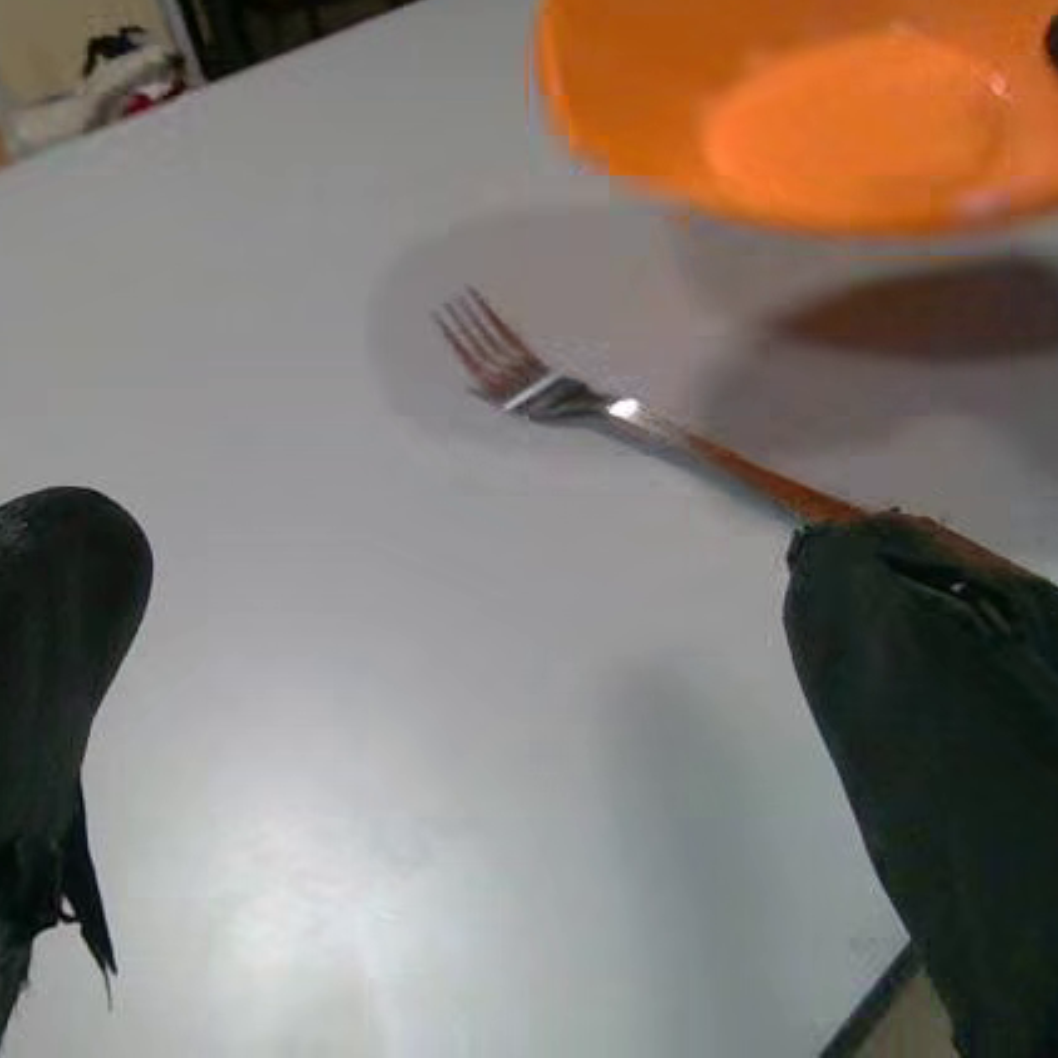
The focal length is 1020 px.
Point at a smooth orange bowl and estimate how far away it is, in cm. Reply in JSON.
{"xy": [788, 41], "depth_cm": 31.9}
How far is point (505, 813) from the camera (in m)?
0.213
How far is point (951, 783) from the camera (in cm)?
7.3
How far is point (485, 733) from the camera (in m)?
0.231
